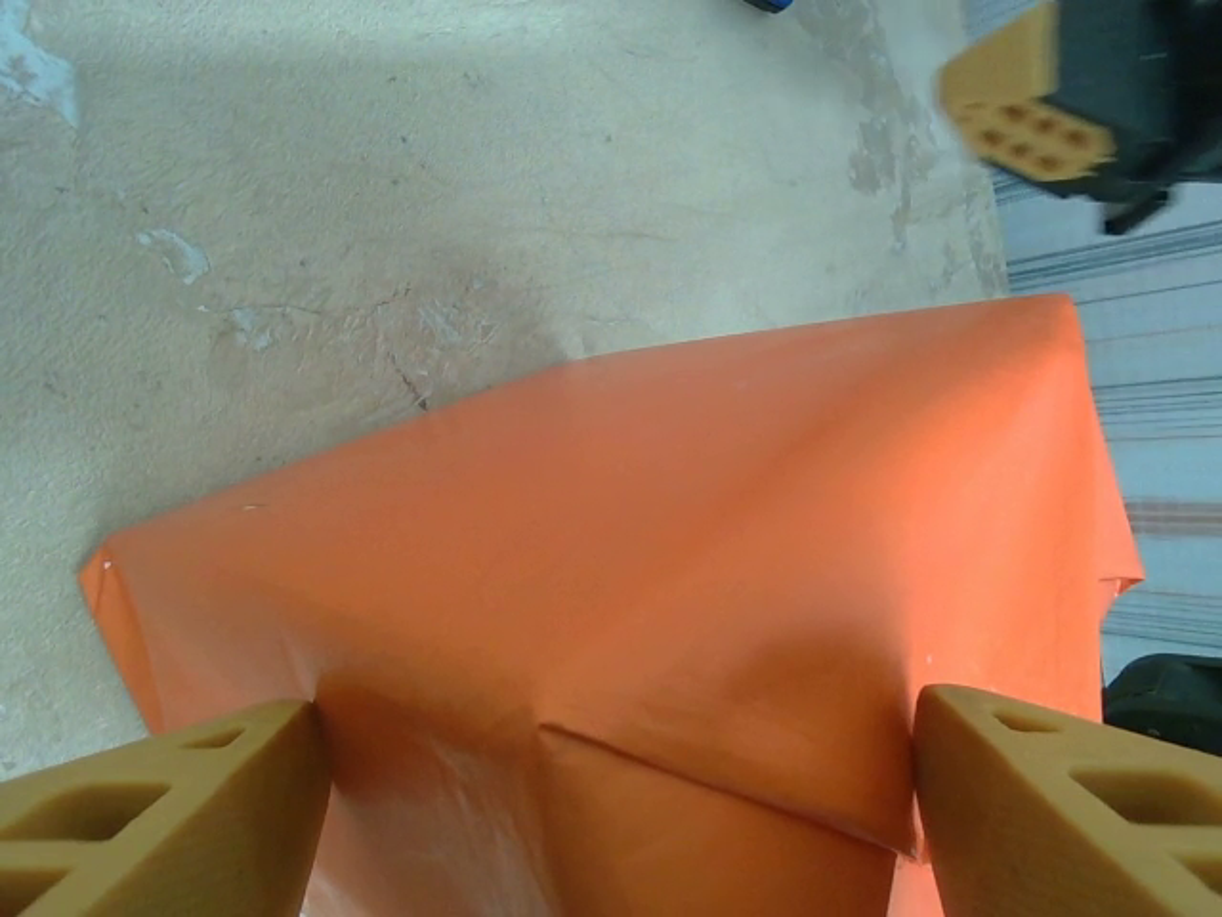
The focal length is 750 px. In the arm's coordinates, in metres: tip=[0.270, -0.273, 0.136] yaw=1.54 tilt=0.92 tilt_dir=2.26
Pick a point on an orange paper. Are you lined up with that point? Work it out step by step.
Orange paper: at (617, 616)
Spot straight below the gripper: (609, 725)
Offset right in the image ≈ -0.013 m
Offset up in the image ≈ 0.016 m
Image right, in the arm's axes = (cos(yaw), sin(yaw)) = (cos(1.54), sin(1.54)) = (0.031, 1.000)
Image up, in the arm's axes = (-sin(yaw), cos(yaw)) = (-1.000, 0.031)
Move = offset right × image right + offset up × image up = -0.013 × (0.031, 1.000) + 0.016 × (-1.000, 0.031) = (-0.016, -0.013) m
New position = tip + move = (0.270, -0.273) + (-0.016, -0.013) = (0.254, -0.286) m
Length of the move = √((-0.016)² + (-0.013)²) = 0.021 m
Lined up (within 0.02 m)? 0.021 ≥ 0.02, so no
